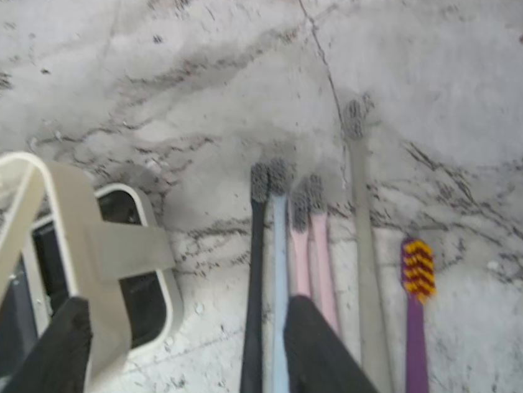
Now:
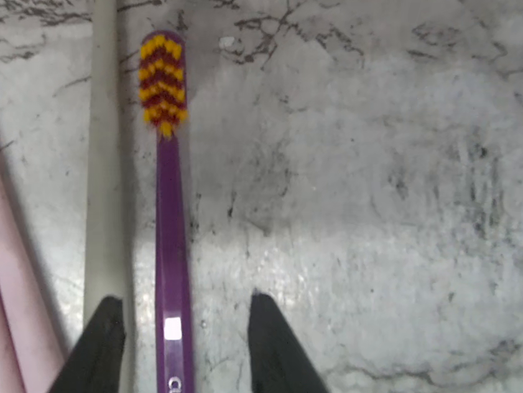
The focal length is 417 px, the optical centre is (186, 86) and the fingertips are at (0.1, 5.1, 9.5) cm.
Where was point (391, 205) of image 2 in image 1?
out of view
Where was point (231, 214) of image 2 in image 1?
[494, 390]
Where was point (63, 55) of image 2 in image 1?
[381, 246]
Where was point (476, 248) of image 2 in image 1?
out of view
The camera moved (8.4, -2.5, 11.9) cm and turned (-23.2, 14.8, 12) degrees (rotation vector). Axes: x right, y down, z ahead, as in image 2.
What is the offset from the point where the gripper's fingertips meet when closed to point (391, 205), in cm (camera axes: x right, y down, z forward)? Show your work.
Match in image 1: out of view, so can't triangulate
Estimated depth ≈ 13.0 cm
Right of the camera ≈ 6.4 cm
Down from the camera ≈ 3.4 cm
From the fingertips = (right, down, depth) - fingertips = (6.4, 3.4, 13.0) - (0.1, 5.1, 9.5) = (6.3, -1.7, 3.5) cm
Between the fingers? no
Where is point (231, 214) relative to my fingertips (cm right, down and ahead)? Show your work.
Match in image 1: (494, 390)
Lens distortion: small
With the camera's turn undone = (494, 390) rotated by (23.2, -14.8, -12) degrees = (348, 120)
Disparity in x = 348 - 231 = 117 px
Pixels from centre = 348 - 186 = 162 px
Depth = (focal length · move right - pixels from centre · move ahead) / disparity = (417 · 8.4 - 162 · 11.9) / 117 = (3502.8 - 1927.8) / 117 = 1575 / 117 = 13.5 cm
Right of the camera ≈ 1.4 cm
Down from the camera ≈ 3.8 cm
From the fingertips = (right, down, depth) - fingertips = (1.4, 3.8, 13.5) - (0.1, 5.1, 9.5) = (1.3, -1.3, 4.0) cm
Between the fingers? no
